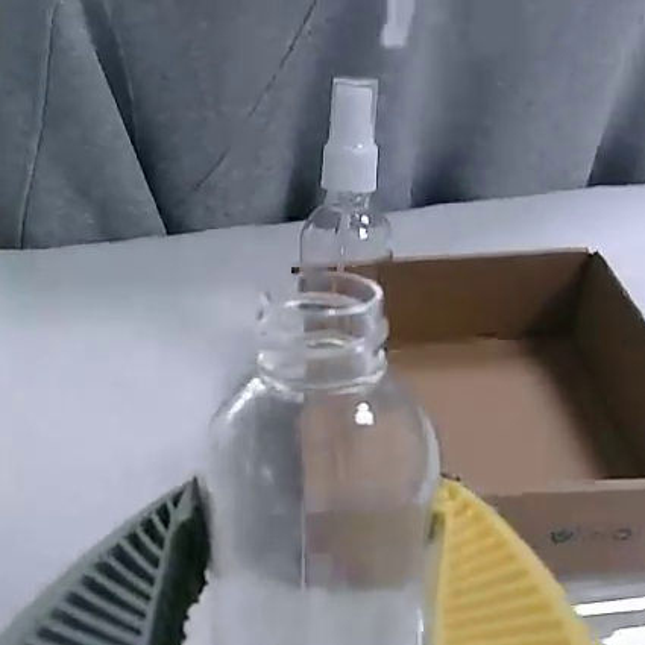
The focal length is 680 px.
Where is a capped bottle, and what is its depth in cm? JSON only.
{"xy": [343, 207], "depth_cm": 32.0}
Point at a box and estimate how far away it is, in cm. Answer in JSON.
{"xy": [507, 401], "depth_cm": 40.4}
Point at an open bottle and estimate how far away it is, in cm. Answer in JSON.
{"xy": [317, 456], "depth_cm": 11.7}
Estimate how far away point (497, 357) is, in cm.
43.1
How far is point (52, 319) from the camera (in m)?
0.48
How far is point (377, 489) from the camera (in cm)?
11.7
